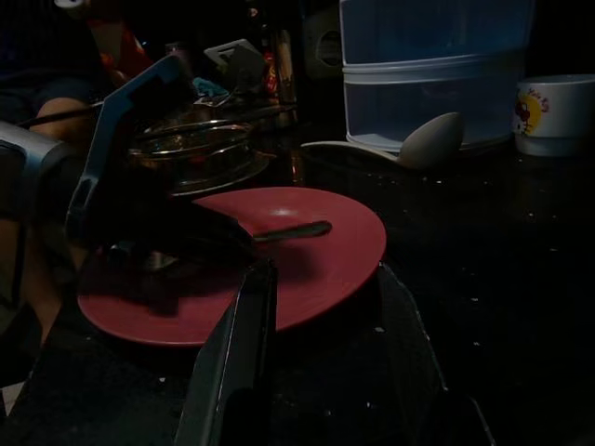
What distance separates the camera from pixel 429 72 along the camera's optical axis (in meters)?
0.430

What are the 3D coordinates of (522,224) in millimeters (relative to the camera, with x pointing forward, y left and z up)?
(300, -182, -9)

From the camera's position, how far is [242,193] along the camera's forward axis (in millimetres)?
387

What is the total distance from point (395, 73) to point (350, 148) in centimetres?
12.2

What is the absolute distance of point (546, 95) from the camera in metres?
0.410

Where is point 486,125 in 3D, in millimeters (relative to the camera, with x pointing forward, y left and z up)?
(476, -241, 110)

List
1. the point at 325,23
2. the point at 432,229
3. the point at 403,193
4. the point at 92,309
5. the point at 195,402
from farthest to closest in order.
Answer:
the point at 325,23 → the point at 403,193 → the point at 432,229 → the point at 92,309 → the point at 195,402

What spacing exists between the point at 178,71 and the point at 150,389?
0.176 meters

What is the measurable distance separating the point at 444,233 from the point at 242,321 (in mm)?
254

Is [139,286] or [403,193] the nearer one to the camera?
[139,286]

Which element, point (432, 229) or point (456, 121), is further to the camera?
point (456, 121)

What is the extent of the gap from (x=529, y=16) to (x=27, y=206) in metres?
0.544

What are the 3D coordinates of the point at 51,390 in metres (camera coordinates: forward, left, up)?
(0.193, 0.125, -0.092)

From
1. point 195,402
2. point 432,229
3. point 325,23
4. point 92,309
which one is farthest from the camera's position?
point 325,23

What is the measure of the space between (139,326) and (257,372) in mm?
167

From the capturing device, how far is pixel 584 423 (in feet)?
0.498

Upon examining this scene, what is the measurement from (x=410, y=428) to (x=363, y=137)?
51.0 cm

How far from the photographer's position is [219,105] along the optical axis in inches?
26.73

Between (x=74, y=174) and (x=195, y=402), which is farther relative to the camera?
(x=74, y=174)

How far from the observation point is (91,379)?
0.197 meters

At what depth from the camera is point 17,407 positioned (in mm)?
187

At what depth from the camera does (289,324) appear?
0.191 metres

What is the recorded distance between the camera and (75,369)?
0.673ft
